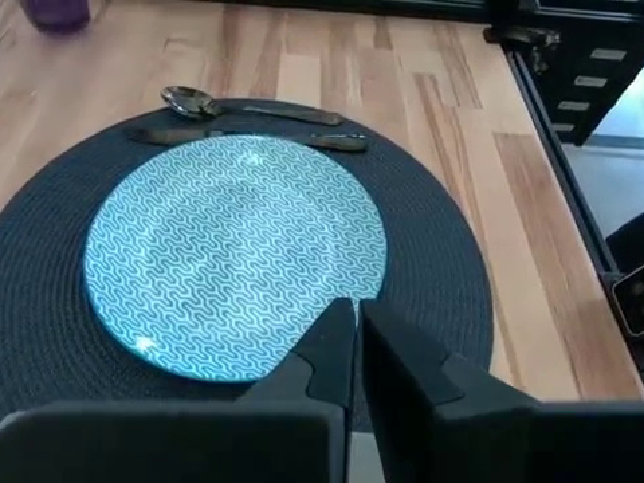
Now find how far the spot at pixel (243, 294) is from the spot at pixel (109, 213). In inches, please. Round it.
They're about 5 in apart.

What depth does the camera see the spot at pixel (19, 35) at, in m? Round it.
About 0.48 m.

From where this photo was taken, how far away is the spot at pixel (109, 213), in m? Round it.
Approximately 0.32 m.

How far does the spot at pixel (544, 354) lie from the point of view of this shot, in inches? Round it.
12 in.

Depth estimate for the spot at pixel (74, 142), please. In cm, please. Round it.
Roughly 39 cm.

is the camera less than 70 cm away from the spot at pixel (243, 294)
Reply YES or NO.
YES

